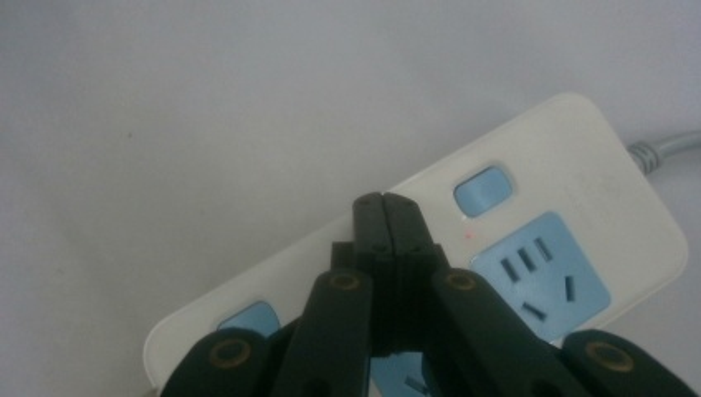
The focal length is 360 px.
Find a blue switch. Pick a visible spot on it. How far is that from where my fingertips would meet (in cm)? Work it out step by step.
Where the fingertips would meet: pixel (378, 219), depth ~ 11.2 cm
Blue switch: pixel (481, 191), depth ~ 11.4 cm
Ahead = object depth - fingertip depth = 11.4 - 11.2 = 0.2 cm
Right of the fingertips ~ 3.3 cm
Down from the fingertips ~ -0.9 cm
Distance = sqrt(ahead**2 + right**2 + down**2) = sqrt(0.2**2 + 3.3**2 + (-0.9)**2) = 3.4 cm
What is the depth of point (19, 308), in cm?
13.3
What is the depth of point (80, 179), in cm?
14.0
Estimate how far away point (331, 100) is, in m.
0.15
